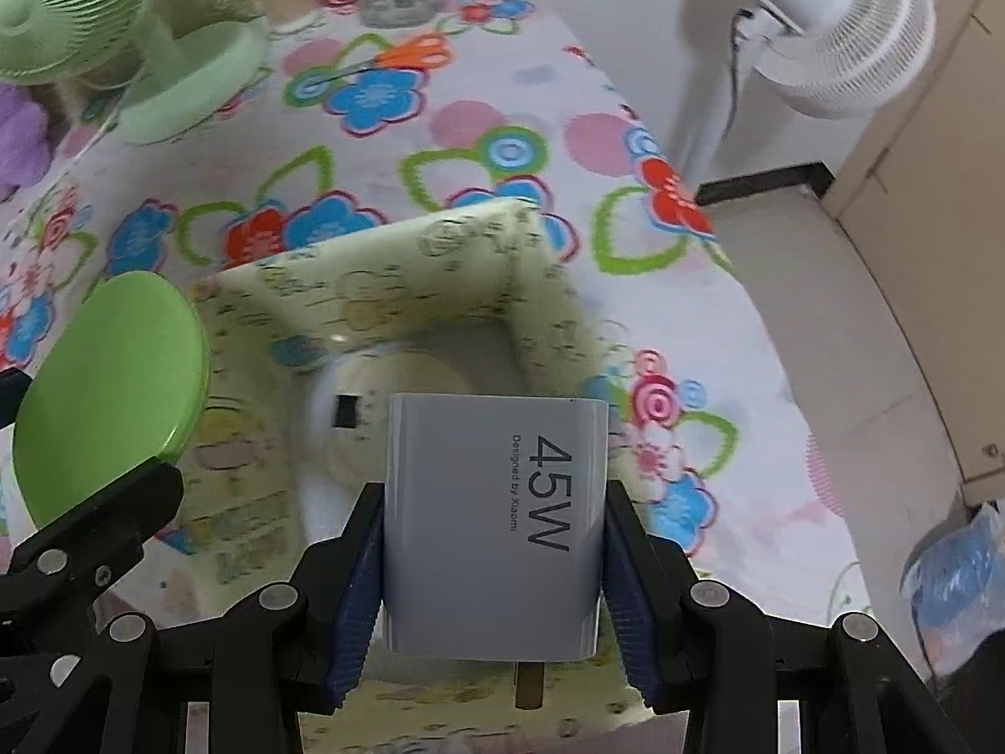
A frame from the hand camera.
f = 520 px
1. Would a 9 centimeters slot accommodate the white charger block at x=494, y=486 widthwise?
Yep
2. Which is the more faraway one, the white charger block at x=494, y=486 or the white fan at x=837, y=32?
The white fan
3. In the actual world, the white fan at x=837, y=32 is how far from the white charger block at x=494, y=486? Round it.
Around 0.66 meters
